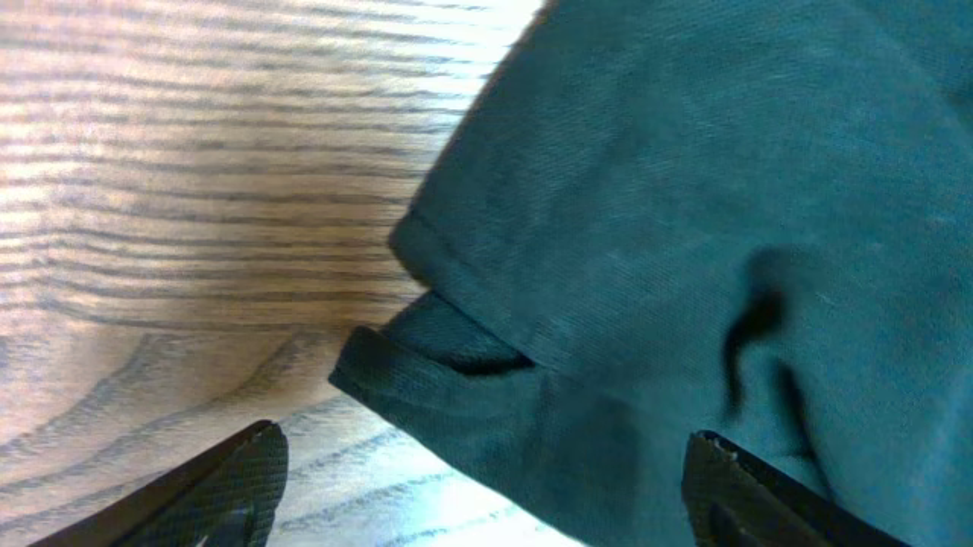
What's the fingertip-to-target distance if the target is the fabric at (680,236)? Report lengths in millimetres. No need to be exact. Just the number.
63
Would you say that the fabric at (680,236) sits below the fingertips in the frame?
no
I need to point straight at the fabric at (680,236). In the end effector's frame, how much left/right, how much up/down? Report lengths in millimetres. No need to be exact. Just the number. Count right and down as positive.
(44, -31)
